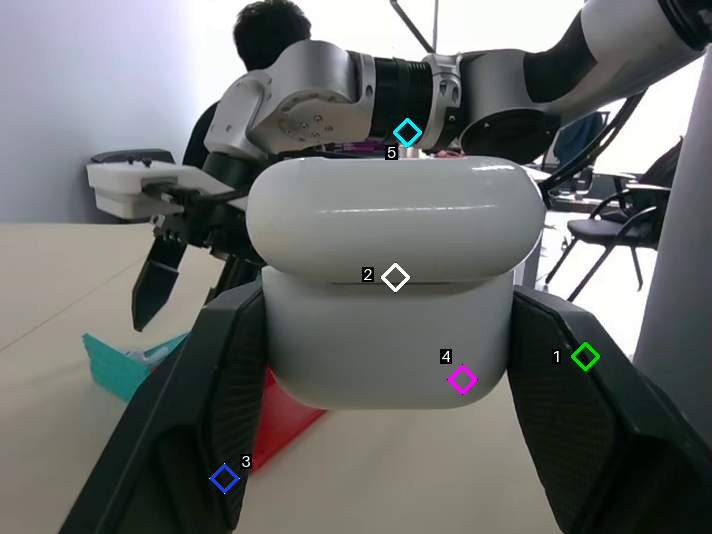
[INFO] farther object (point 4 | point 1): point 4
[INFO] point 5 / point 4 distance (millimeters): 256
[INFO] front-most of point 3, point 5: point 3
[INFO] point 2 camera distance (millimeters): 79
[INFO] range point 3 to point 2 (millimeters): 43
